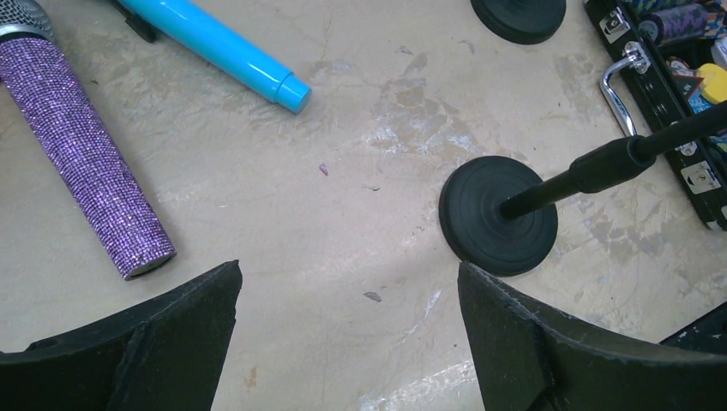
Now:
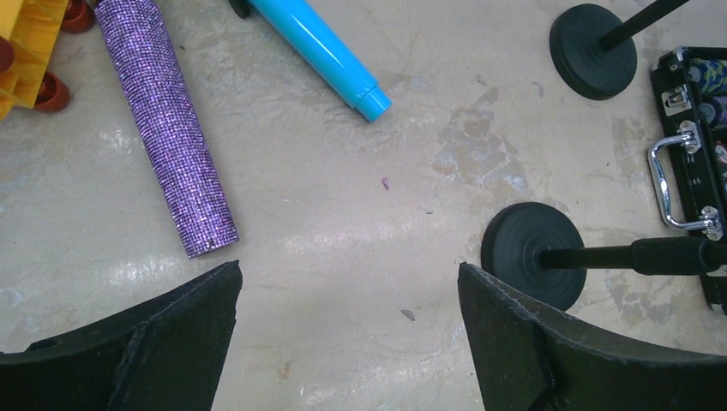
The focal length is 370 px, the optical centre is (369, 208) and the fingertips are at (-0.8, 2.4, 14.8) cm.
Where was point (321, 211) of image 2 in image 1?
[262, 210]
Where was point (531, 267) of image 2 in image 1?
[493, 221]
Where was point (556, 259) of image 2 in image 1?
[517, 206]
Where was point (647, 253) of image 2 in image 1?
[586, 169]
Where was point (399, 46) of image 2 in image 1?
[313, 36]
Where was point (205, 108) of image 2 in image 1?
[126, 134]
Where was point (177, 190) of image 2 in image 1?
[103, 215]
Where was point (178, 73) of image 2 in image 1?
[85, 102]
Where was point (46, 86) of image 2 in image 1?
out of view
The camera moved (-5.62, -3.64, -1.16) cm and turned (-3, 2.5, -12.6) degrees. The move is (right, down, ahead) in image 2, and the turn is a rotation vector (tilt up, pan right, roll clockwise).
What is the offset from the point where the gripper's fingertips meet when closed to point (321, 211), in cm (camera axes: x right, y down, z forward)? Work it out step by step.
Same point in image 1: (262, 210)
Lens distortion: small
Without the rotation = (262, 210) rotated by (3, -2.5, 12.6) degrees = (248, 165)
Disparity in x = 248 - 321 = -73 px
Pixels from centre = 248 - 369 = -121 px
Depth = (focal length * move right - pixels from centre * move ahead) / disparity = (370 * (-5.62) - (-121) * (-1.16)) / (-73) = (-2079.4 - 140.36) / (-73) = -2219.76 / (-73) = 30.4 cm
Right of the camera = (x - centre x) * depth / focal length = (321 - 369) * 30.4 / 370 = -3.9 cm
Down from the camera = (y - centre y) * depth / focal length = (211 - 208) * 30.4 / 370 = 0.2 cm
Offset = (right, down, depth) - fingertips = (-3.9, 0.2, 30.4) - (-0.8, 2.4, 14.8) = (-3.1, -2.2, 15.6) cm
Between the fingers? no
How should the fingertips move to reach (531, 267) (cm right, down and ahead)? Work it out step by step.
Same point in image 1: (493, 221)
Lens distortion: small
Without the rotation = (493, 221) rotated by (3, -2.5, 12.6) degrees = (472, 226)
Disparity in x = 472 - 531 = -59 px
Pixels from centre = 472 - 369 = 103 px
Depth = (focal length * move right - pixels from centre * move ahead) / disparity = (370 * (-5.62) - 103 * (-1.16)) / (-59) = (-2079.4 - (-119.48)) / (-59) = -1959.92 / (-59) = 33.2 cm
Right of the camera ~ 14.7 cm
Down from the camera ~ 5.3 cm
Offset = (right, down, depth) - fingertips = (14.7, 5.3, 33.2) - (-0.8, 2.4, 14.8) = (15.5, 2.9, 18.4) cm
Between the fingers? no
